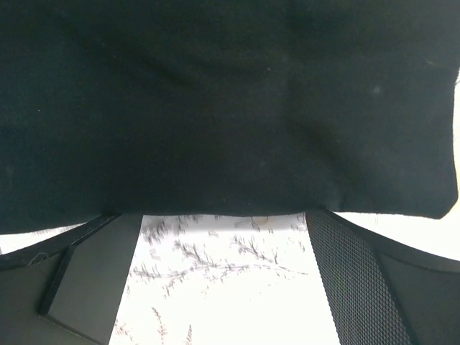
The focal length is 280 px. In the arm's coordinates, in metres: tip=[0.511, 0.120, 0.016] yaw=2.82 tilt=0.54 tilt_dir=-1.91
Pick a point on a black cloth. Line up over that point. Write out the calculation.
Black cloth: at (168, 107)
Going straight down, the gripper lands at: (221, 209)
Error right in the image ≈ -0.023 m
Error up in the image ≈ 0.053 m
Image right, in the arm's axes = (cos(yaw), sin(yaw)) = (cos(2.82), sin(2.82)) = (-0.949, 0.316)
Image up, in the arm's axes = (-sin(yaw), cos(yaw)) = (-0.316, -0.949)
Move = error right * image right + error up * image up = -0.023 * (-0.949, 0.316) + 0.053 * (-0.316, -0.949) = (0.005, -0.058) m
Goal = tip + move = (0.511, 0.120) + (0.005, -0.058) = (0.516, 0.062) m
Length of the move = sqrt(0.005^2 + (-0.058)^2) = 0.058 m
Lined up before the move (within 0.02 m)? 0.058 >= 0.02, so no
